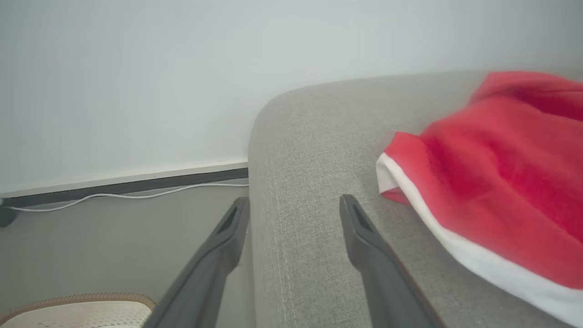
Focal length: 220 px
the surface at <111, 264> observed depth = 0.532m.
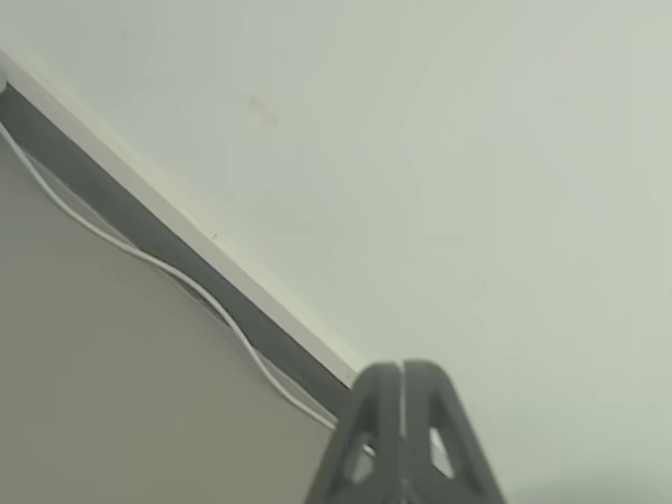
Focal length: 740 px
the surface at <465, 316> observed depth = 0.756m.
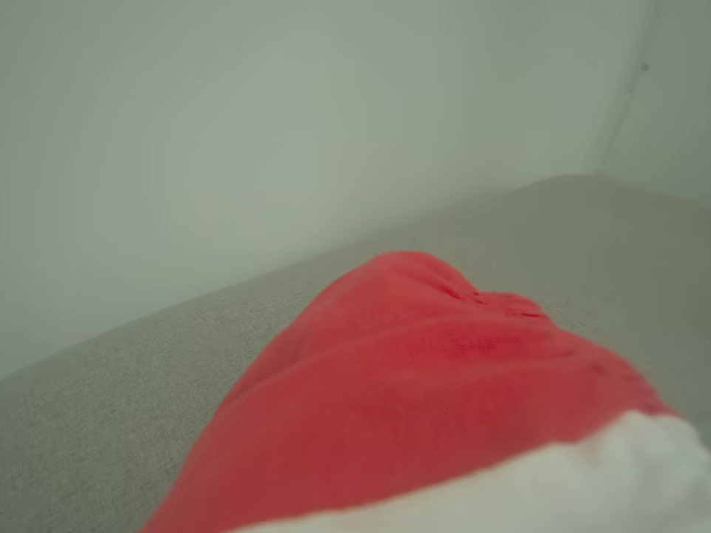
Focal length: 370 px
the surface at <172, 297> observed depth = 0.332m.
